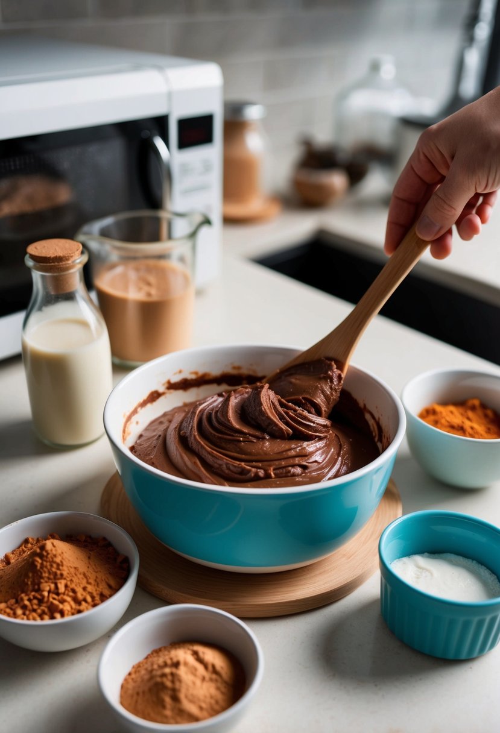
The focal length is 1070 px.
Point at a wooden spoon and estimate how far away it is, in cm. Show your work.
Position in the image: (366, 306)
Opposite edges: (268, 380), (421, 240)
Apparent size = sqrt((421 - 268)^2 + (380 - 240)^2) = 207 px
True size: about 16.2 cm
Depth = focal length * true size / apparent size = 1070 * 16.2 / 207 = 83.7 cm
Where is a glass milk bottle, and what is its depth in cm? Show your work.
Position in the image: (64, 347)
Opposite edges: (55, 239), (73, 445)
Apparent size = sqrt((73 - 55)^2 + (445 - 239)^2) = 207 px
True size: about 16.7 cm
Depth = focal length * true size / apparent size = 1070 * 16.7 / 207 = 86.3 cm
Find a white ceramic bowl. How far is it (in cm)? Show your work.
Position in the image: (247, 509)
Opposite edges: (106, 431), (377, 504)
Apparent size = sqrt((377 - 106)^2 + (504 - 431)^2) = 281 px
True size: about 18.9 cm
Depth = focal length * true size / apparent size = 1070 * 18.9 / 281 = 72.0 cm
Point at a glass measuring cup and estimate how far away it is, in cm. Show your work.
Position in the image: (143, 280)
Opposite edges: (142, 211), (148, 360)
Apparent size = sqrt((148 - 142)^2 + (360 - 211)^2) = 149 px
True size: about 13.8 cm
Depth = focal length * true size / apparent size = 1070 * 13.8 / 149 = 99.1 cm
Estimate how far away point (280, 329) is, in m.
1.082
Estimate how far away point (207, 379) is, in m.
0.883
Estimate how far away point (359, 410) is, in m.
0.835
